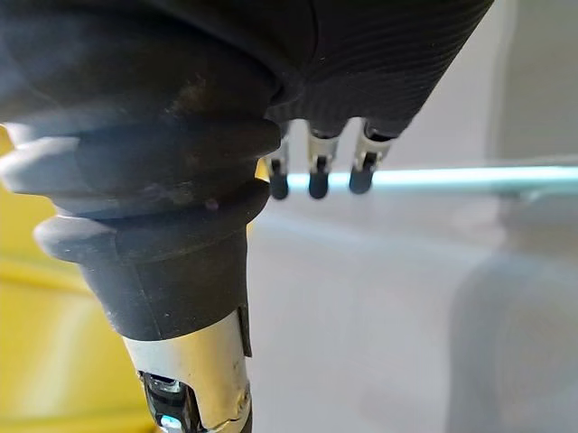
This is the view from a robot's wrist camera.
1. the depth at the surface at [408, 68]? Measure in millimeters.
68
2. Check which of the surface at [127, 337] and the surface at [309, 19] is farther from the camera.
surface at [127, 337]
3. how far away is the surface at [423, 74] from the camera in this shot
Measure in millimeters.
71
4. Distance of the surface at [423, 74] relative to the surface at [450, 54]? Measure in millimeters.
7
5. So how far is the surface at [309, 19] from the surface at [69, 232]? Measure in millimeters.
64
